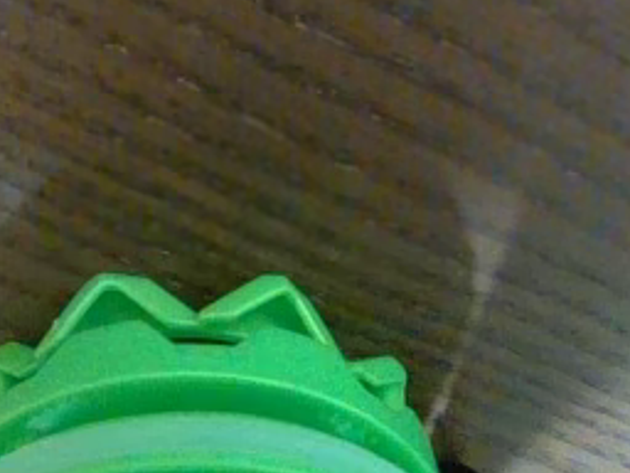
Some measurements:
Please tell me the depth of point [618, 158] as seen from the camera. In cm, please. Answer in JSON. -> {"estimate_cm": 7.8}
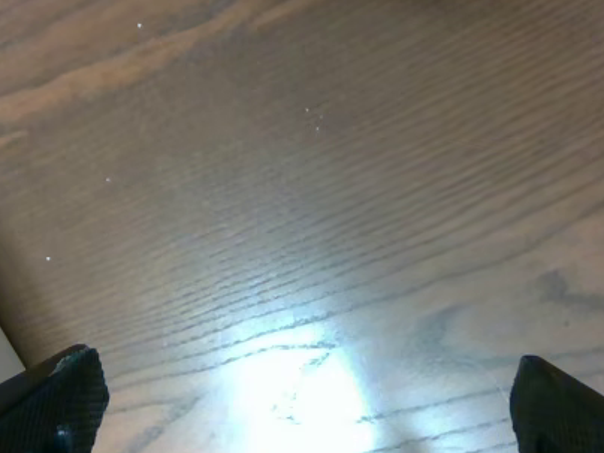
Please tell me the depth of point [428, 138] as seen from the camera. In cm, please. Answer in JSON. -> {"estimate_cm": 25.5}
